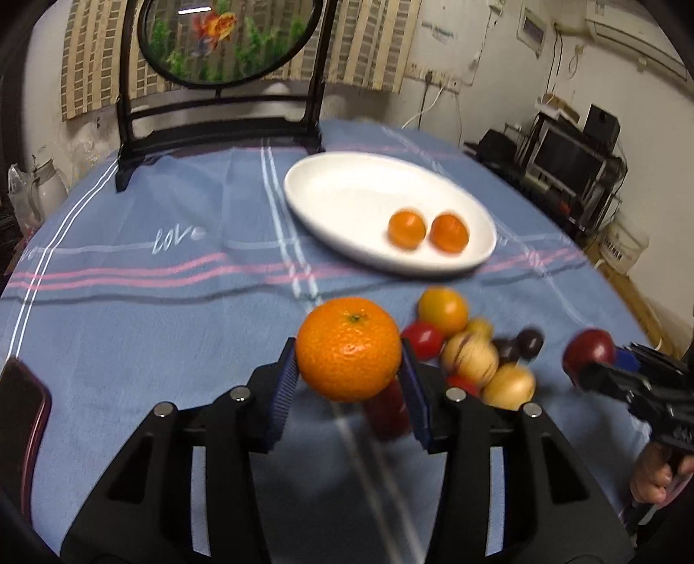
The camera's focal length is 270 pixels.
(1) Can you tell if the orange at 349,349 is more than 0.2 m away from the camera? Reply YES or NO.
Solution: NO.
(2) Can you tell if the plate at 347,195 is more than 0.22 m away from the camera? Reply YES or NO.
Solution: YES.
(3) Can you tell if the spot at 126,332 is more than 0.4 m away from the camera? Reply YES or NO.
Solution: NO.
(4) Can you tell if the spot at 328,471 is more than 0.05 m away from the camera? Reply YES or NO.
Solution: YES.
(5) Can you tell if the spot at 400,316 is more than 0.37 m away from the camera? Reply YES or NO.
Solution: NO.
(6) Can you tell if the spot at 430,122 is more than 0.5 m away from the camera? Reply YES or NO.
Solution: YES.
